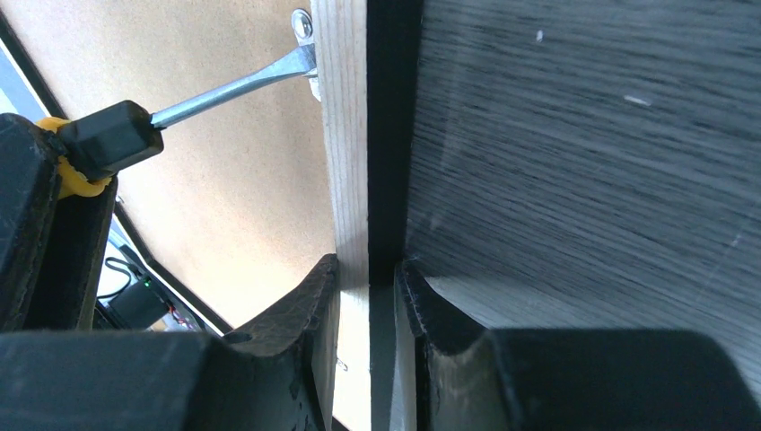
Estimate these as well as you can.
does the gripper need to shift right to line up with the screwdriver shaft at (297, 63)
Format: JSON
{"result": false}

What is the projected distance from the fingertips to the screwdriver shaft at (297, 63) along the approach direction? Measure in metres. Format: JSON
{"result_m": 0.013}

